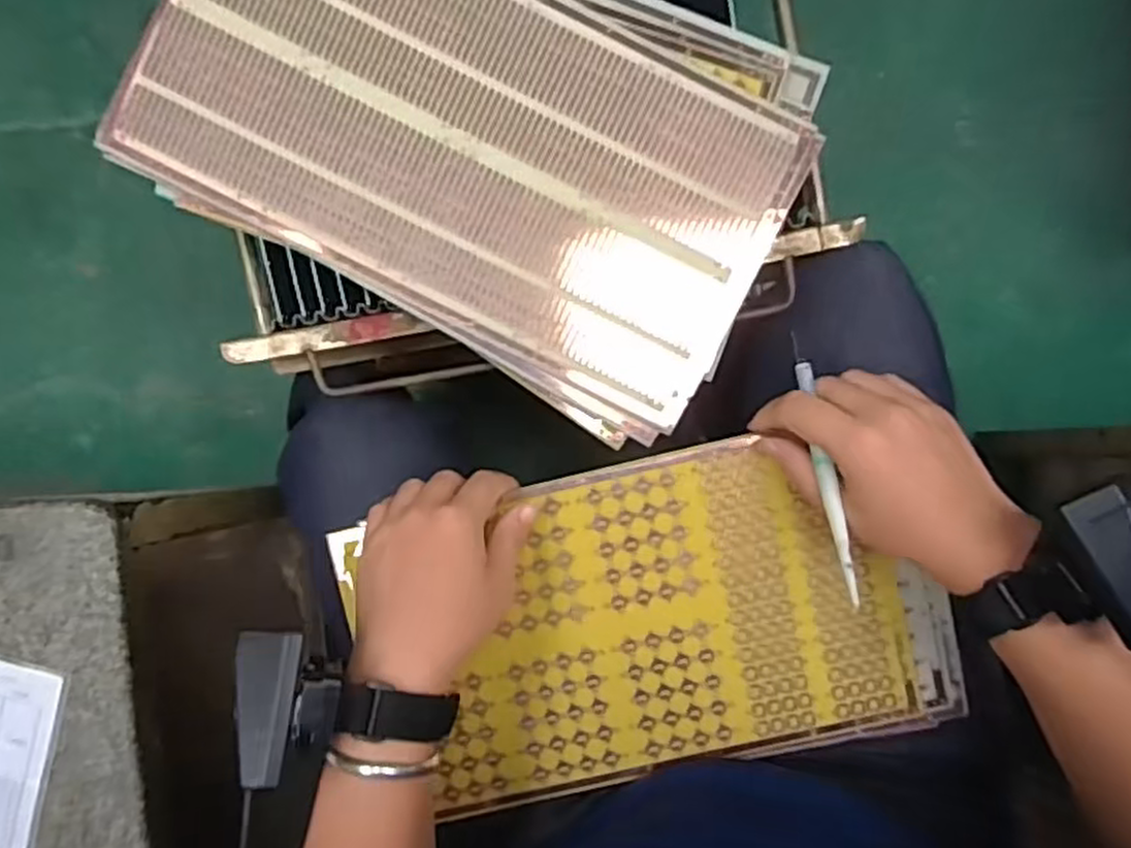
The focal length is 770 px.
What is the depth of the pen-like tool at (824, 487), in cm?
41.4
